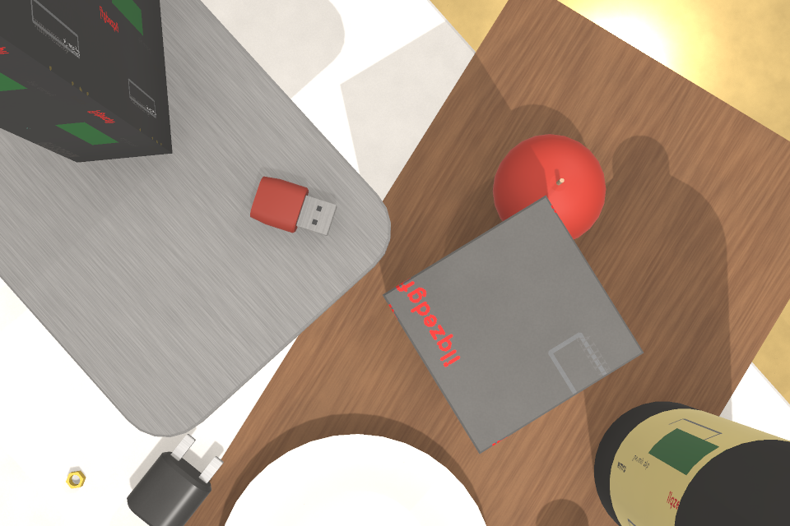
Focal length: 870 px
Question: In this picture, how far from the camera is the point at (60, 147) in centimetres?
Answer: 29.9

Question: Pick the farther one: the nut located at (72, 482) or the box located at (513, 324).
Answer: nut

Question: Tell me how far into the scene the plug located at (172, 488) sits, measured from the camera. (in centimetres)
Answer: 51.7

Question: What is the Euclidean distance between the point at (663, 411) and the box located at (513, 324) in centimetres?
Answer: 21.2

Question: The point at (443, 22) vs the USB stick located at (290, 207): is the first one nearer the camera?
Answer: no

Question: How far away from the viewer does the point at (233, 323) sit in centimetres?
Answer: 32.6

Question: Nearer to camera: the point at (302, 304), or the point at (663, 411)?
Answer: point at (302, 304)

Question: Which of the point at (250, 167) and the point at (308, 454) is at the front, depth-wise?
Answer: point at (250, 167)

